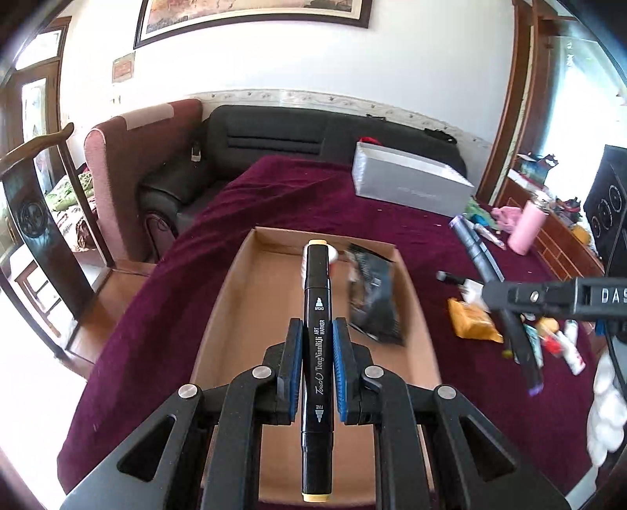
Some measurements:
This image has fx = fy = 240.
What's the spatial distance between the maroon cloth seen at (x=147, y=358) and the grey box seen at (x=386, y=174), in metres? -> Around 0.515 m, point to point.
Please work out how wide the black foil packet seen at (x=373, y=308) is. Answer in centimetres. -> It measures about 4.6 cm.
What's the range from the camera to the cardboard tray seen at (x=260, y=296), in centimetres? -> Looks like 26.6 cm.
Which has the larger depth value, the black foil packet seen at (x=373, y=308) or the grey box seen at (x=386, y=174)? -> The grey box is the more distant one.
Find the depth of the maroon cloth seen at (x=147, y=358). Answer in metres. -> The depth is 0.177 m.
